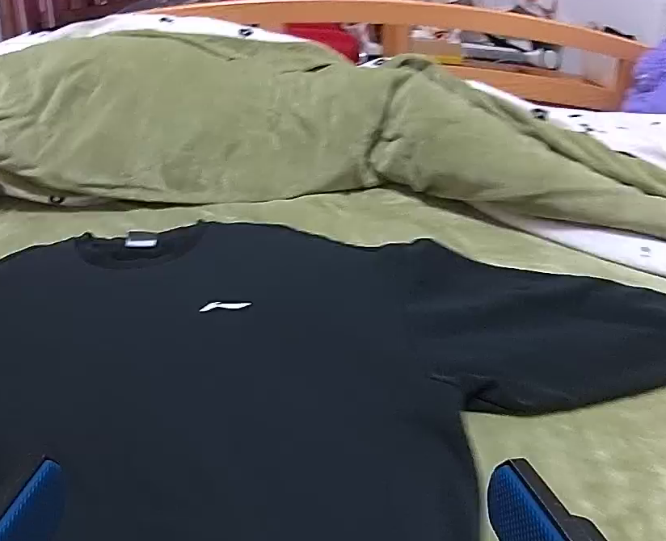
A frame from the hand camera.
Question: Give the pixel coordinates of a black shirt. Write 'N/A' for anything that's not in the picture.
Answer: column 170, row 416

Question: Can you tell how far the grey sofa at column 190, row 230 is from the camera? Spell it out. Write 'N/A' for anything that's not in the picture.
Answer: N/A

Question: Give an estimate of the distance between pixel column 27, row 211 and pixel column 84, row 149. Spell it out.
Answer: Fifteen centimetres.

